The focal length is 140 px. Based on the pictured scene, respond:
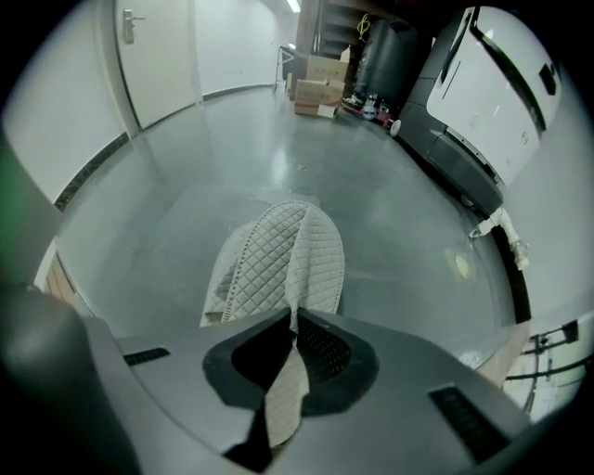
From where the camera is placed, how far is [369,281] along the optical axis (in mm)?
211

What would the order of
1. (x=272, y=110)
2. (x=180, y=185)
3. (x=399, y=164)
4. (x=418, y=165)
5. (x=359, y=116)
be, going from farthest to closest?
1. (x=359, y=116)
2. (x=272, y=110)
3. (x=418, y=165)
4. (x=399, y=164)
5. (x=180, y=185)

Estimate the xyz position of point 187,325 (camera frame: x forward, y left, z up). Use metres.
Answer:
(0.144, 0.154, -0.121)

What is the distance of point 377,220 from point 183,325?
1.329ft

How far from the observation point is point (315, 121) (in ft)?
2.213

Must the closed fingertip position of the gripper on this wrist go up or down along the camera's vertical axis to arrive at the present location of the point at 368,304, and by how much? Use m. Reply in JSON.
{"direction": "down", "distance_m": 0.050}

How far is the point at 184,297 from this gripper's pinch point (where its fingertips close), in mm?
175

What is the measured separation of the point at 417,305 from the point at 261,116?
106.6 cm

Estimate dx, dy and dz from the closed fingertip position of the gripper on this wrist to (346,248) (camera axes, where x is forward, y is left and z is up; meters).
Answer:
(0.134, -0.094, 0.035)

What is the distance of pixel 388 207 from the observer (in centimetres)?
32.0

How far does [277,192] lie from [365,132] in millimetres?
850

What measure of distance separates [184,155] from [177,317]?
20.69 inches

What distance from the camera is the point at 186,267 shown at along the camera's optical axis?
0.187 meters

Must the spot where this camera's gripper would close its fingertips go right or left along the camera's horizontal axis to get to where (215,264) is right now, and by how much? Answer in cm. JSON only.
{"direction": "left", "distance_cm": 11.8}

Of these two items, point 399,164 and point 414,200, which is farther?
point 399,164

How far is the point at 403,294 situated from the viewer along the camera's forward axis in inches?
7.94

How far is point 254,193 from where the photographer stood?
0.290m

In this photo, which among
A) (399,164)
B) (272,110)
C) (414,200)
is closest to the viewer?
(414,200)

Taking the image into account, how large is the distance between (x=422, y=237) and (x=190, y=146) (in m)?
0.839

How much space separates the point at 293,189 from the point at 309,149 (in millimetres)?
244

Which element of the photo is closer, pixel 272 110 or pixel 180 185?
pixel 180 185

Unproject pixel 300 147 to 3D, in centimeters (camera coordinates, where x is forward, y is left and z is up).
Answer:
(44.2, -0.8, 32.0)

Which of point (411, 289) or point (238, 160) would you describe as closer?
point (411, 289)

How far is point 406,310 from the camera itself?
0.613 ft

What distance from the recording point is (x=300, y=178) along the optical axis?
336 mm

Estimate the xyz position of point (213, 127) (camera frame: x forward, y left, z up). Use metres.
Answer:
(0.533, 0.427, 0.564)

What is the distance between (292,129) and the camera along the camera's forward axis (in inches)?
21.77
